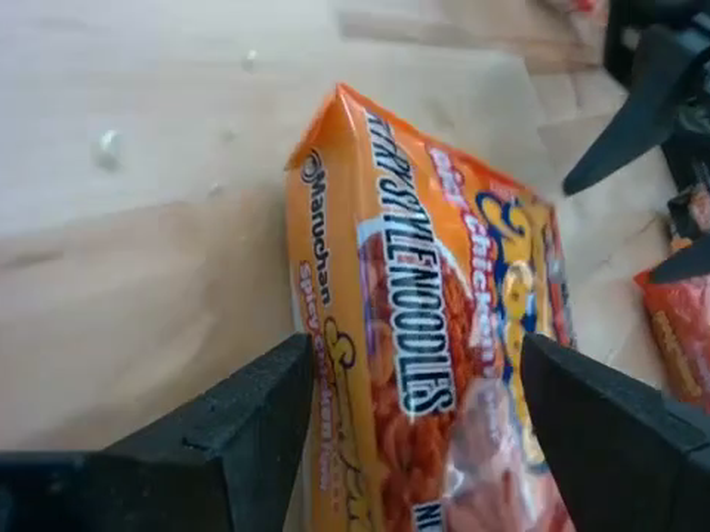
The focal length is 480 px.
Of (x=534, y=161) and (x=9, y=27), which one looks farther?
(x=534, y=161)

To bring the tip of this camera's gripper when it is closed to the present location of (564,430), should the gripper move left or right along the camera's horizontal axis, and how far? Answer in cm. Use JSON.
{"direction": "right", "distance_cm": 2.3}

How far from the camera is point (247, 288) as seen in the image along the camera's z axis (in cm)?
11.6

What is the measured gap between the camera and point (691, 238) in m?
0.375

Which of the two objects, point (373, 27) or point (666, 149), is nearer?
point (373, 27)

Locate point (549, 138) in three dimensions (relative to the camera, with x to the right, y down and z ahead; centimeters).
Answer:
(11.2, -7.4, 27.1)

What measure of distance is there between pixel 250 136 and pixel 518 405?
96 mm

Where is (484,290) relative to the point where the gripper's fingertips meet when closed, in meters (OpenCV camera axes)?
(0.017, -0.014, 0.007)

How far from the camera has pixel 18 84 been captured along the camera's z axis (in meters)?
0.094

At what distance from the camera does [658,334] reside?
0.301 meters

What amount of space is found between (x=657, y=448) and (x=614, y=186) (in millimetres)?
317

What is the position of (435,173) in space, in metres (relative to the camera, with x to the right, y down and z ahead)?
(0.019, -0.022, 0.115)

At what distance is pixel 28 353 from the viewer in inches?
3.31

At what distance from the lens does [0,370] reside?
0.266 ft

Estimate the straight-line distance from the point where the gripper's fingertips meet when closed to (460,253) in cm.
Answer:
2.5

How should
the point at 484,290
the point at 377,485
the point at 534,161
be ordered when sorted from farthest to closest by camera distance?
1. the point at 534,161
2. the point at 484,290
3. the point at 377,485

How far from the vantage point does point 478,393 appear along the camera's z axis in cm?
10.4

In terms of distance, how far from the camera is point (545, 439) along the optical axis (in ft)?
0.302

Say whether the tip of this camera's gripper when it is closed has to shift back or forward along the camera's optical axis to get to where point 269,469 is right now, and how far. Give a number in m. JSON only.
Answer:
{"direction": "back", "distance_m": 0.032}

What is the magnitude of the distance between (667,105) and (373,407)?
210mm

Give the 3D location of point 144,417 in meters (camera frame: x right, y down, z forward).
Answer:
(-0.040, 0.029, 0.093)

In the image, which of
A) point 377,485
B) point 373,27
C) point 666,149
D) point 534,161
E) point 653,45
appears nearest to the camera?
point 377,485

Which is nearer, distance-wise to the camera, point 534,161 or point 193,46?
point 193,46

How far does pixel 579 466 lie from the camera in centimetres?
7.9

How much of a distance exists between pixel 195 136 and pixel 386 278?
0.060 meters

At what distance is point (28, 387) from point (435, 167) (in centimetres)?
9.3

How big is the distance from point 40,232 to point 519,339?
108mm
